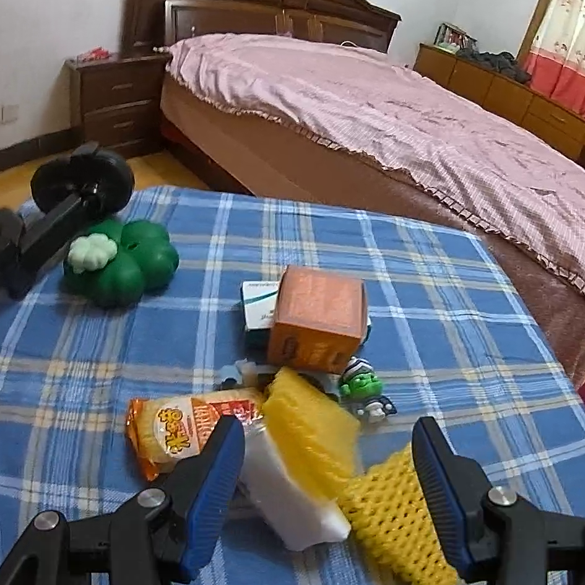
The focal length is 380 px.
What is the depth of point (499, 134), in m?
1.410
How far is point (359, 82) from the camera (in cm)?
154.4
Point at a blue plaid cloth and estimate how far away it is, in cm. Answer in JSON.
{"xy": [12, 418], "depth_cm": 16.9}
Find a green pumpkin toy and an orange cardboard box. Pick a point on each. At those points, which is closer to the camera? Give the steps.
Green pumpkin toy: at (119, 261), depth ~ 24.3 cm
Orange cardboard box: at (322, 309), depth ~ 20.9 cm
Comparison: 20.9 < 24.3
Answer: orange cardboard box
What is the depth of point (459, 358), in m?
0.300
